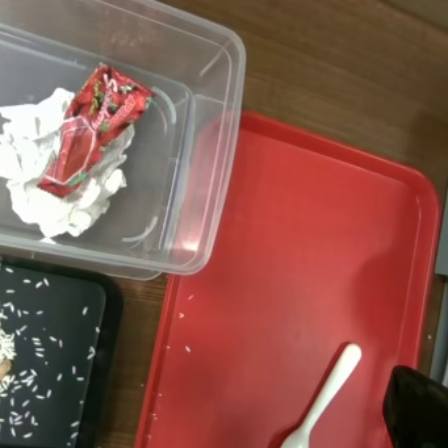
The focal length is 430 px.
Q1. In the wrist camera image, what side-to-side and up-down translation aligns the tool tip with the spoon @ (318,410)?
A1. 14.1 cm right / 27.8 cm down

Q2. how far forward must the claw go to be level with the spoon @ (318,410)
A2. approximately 24.2 cm

